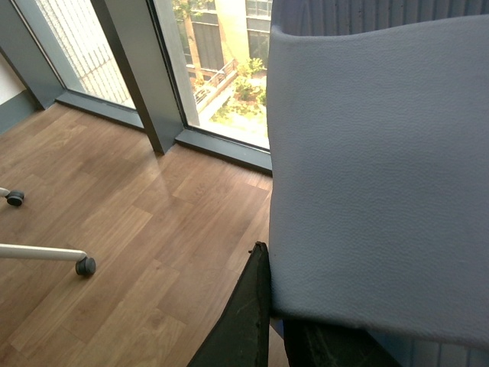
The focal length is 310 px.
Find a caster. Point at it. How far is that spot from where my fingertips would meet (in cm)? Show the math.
Where the fingertips would meet: at (270, 251), depth ≈ 10.2 cm
Caster: at (85, 267), depth ≈ 89.8 cm
Forward = object depth - fingertip depth = 89.8 - 10.2 = 79.6 cm
Right of the fingertips ≈ -47.8 cm
Down from the fingertips ≈ 21.5 cm
Total distance = √(forward² + right² + down²) = √(79.6² + (-47.8)² + 21.5²) = 95.3 cm
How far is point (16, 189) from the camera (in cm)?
121.0
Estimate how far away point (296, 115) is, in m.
0.080
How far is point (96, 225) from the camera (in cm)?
104.1
